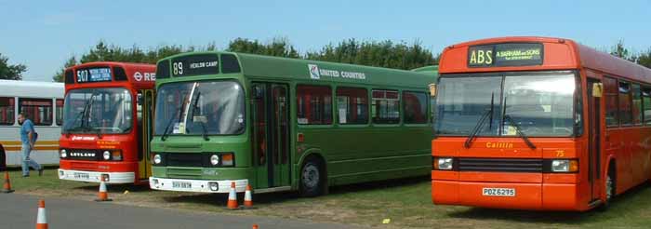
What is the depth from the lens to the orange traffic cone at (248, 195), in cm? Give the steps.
Edge pixels: (248, 184), (248, 207)
True size parallel to the image plane ≈ 40.6 cm
Apparent size = 207 - 184 = 23 px
Focal length ≈ 810 px
Distance from the camera = focal length · true size / apparent size = 810 · 40.6 / 23 = 1429.8 cm
